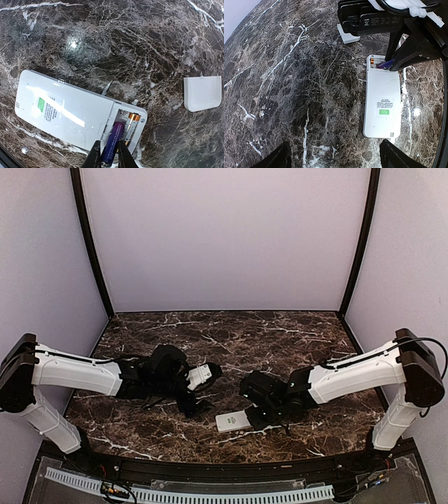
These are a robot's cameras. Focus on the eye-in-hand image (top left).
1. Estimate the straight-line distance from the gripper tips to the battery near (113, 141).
0.2 in.
